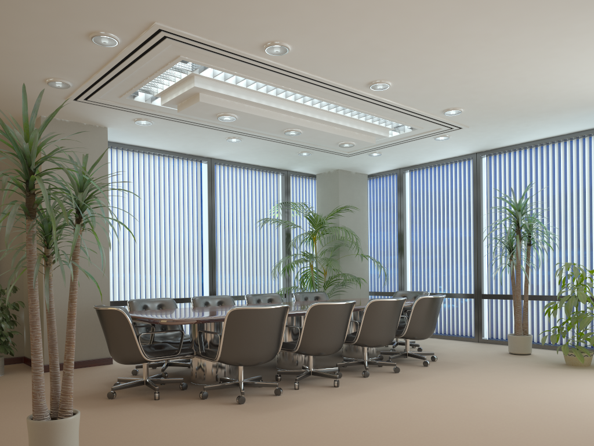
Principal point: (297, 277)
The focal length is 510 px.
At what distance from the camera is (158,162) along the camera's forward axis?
25.9ft

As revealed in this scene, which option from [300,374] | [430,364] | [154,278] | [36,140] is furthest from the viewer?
[154,278]

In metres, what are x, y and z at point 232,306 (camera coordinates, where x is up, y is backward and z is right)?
(-0.35, -6.17, -0.78)

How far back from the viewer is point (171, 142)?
735cm

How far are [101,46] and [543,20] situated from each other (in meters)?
3.50

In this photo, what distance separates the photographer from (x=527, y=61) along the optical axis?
4.68 metres

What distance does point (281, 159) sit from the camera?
850cm

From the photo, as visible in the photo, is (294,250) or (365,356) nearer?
(365,356)

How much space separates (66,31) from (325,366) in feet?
14.2

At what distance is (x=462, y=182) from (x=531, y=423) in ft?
18.2

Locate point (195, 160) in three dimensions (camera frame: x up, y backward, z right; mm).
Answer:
(1878, -8227, -1628)

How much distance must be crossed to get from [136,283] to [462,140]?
17.1 ft

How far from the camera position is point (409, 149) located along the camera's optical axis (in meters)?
7.93

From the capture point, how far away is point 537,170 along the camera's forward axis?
7614mm

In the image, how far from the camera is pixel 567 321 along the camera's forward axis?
6383 millimetres

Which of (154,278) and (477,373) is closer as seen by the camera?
(477,373)

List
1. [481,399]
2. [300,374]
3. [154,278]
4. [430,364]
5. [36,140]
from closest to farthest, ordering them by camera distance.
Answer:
[36,140] → [481,399] → [300,374] → [430,364] → [154,278]

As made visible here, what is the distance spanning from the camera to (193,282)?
27.2ft

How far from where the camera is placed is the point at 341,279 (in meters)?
8.51

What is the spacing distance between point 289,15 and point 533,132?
4.62 m

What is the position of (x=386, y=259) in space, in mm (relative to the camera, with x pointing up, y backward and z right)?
(348, -9798, 1717)

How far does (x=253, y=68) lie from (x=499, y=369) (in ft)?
13.9

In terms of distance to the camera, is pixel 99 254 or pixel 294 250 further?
pixel 294 250
